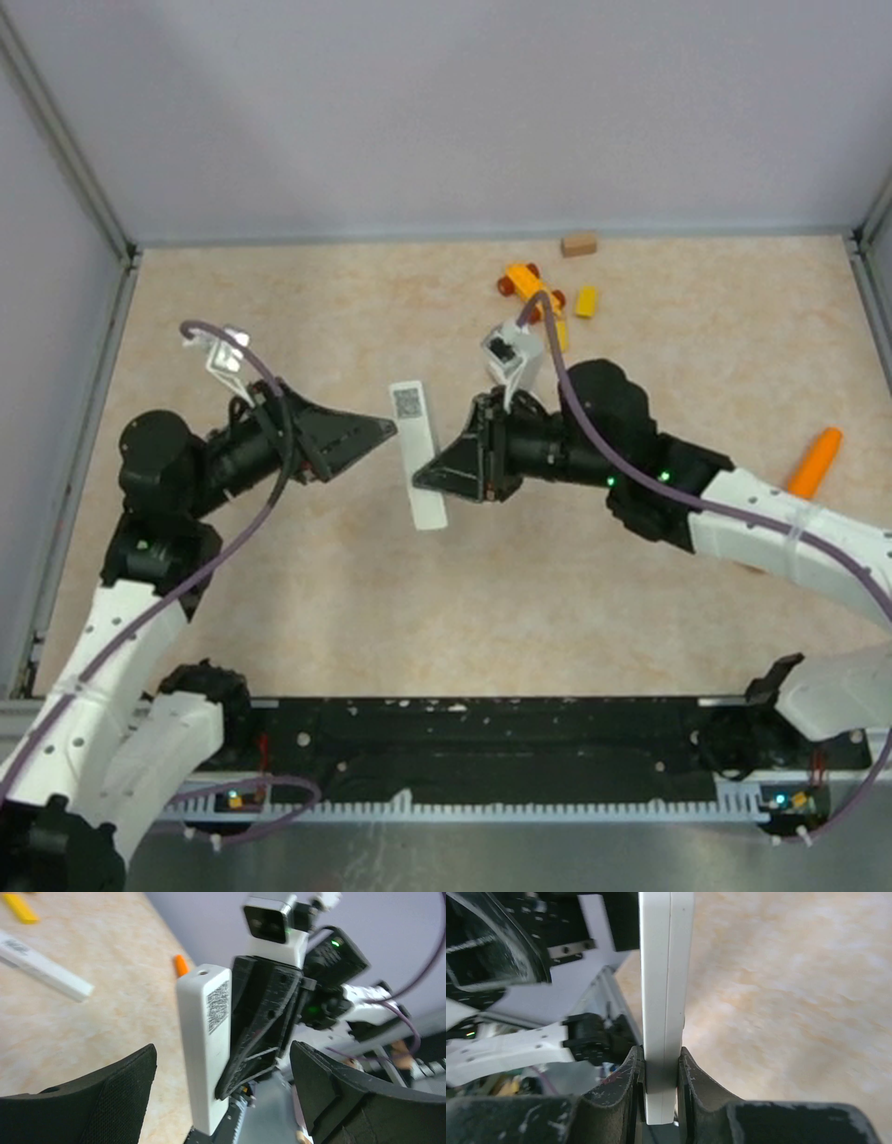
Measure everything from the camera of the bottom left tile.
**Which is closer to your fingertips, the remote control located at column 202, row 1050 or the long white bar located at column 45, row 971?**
the remote control

